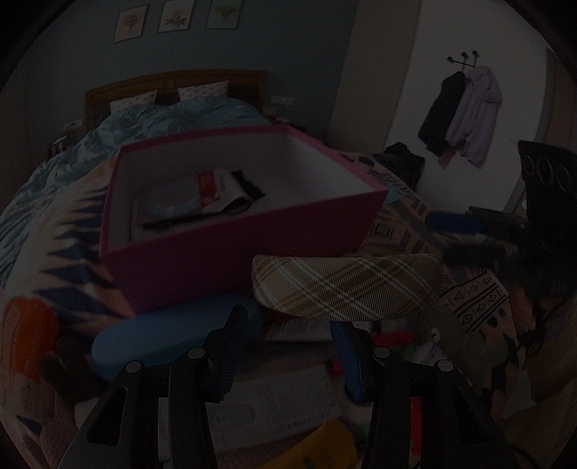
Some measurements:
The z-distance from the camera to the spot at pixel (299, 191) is 0.39 meters.
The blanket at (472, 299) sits 0.29 meters from the camera.
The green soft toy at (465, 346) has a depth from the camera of 0.16 meters.
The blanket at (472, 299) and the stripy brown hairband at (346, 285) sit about 0.36 meters from each other.
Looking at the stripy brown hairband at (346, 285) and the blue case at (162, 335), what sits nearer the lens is the stripy brown hairband.
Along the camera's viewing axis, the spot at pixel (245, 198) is 0.30 meters out.
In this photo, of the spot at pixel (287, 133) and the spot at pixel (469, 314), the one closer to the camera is the spot at pixel (469, 314).
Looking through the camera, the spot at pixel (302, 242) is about 0.21 meters away.
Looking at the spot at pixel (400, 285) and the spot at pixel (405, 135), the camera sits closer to the spot at pixel (400, 285).
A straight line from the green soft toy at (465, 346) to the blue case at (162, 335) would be 0.28 meters long.
